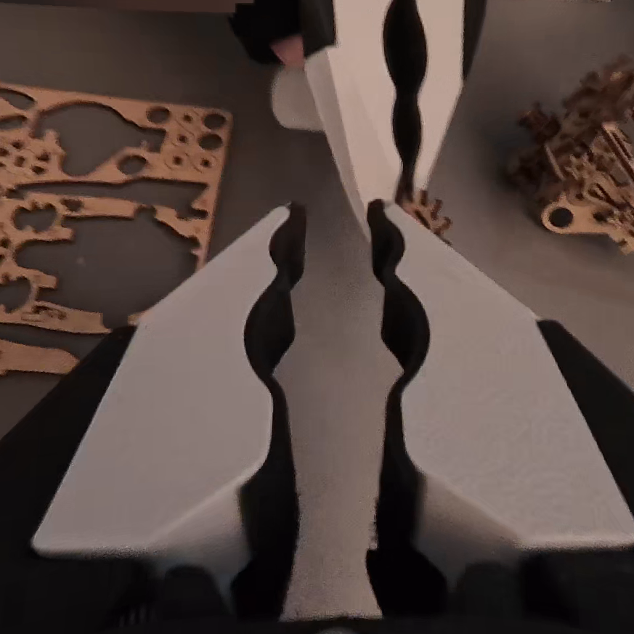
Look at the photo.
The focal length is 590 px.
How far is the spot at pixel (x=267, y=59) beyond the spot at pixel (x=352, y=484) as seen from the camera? 38 mm.
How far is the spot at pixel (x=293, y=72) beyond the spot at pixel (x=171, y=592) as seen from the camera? 144 mm.
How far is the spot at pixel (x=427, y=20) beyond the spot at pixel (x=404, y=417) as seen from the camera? 108 mm.
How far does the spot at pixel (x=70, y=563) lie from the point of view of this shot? 67 mm.
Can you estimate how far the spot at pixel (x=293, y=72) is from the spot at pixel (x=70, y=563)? 183 mm.
